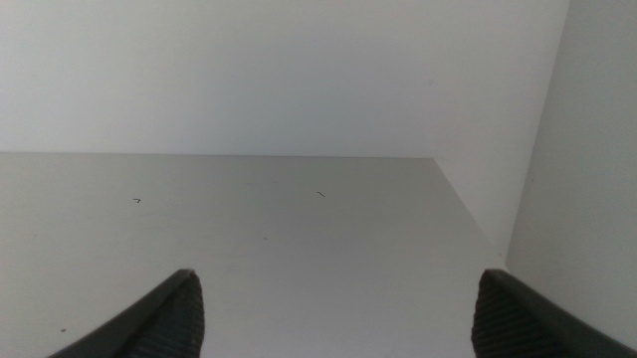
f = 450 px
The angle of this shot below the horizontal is 27°.
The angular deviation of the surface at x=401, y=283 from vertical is 90°.
